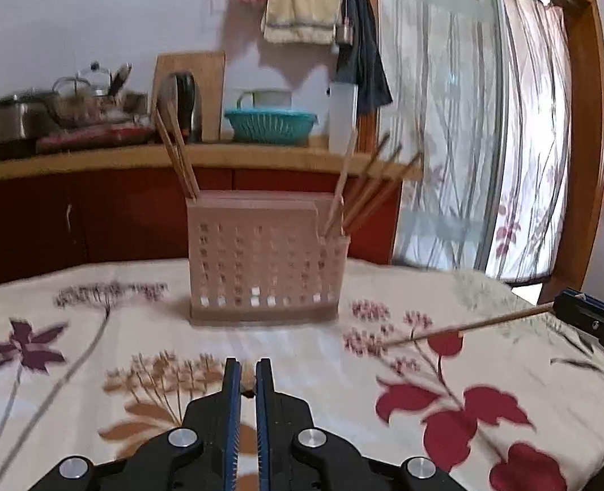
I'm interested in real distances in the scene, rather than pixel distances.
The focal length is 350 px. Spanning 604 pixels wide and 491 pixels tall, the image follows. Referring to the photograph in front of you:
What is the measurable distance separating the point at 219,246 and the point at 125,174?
0.475 meters

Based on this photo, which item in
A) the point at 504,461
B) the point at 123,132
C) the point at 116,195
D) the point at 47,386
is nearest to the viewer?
the point at 504,461

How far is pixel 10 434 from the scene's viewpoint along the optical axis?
175 mm

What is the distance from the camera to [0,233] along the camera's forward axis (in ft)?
2.242

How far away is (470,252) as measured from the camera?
63.79 inches

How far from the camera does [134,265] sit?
1.878ft

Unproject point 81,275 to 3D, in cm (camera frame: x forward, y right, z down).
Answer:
(51.2, -37.4, 4.4)

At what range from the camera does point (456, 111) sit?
56.59 inches

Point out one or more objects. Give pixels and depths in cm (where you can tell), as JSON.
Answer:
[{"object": "wooden chopstick", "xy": [247, 392]}, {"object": "pink perforated utensil basket", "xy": [266, 264], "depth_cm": 37.7}]

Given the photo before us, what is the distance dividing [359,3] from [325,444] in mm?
1351

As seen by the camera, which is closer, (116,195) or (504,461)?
(504,461)

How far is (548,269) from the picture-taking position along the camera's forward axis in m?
1.707

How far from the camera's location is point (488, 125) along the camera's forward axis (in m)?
1.448

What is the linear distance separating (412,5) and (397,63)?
0.340m

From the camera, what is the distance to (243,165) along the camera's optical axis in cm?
70.0

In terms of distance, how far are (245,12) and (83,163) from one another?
86.2 cm

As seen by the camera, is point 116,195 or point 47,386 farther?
point 116,195

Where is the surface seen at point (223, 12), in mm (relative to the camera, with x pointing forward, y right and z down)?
(1077, -250, -886)
